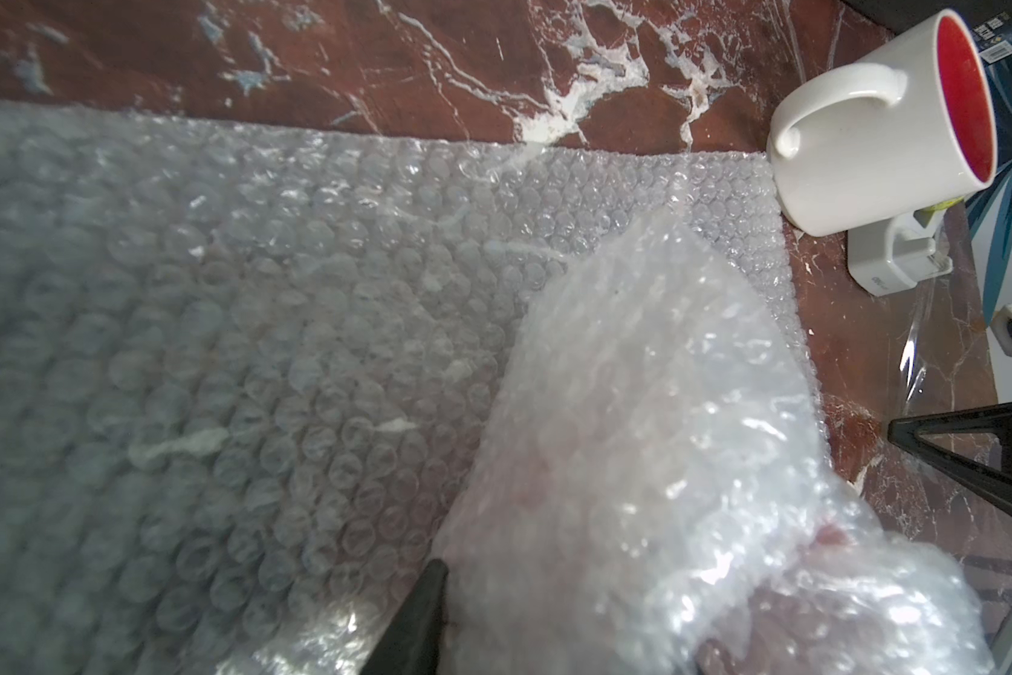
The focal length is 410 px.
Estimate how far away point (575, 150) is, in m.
0.179
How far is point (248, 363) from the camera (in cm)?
11.3
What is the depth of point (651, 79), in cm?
20.9
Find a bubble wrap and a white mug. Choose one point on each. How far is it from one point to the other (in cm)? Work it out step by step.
Bubble wrap: pixel (236, 304), depth ≈ 11.3 cm
White mug: pixel (881, 145), depth ≈ 20.5 cm
Difference across the image ≈ 27.3 cm
Depth difference = 20.5 - 11.3 = 9.2 cm
Total distance = sqrt(difference across the image^2 + depth difference^2) = sqrt(27.3^2 + 9.2^2) = 28.8 cm
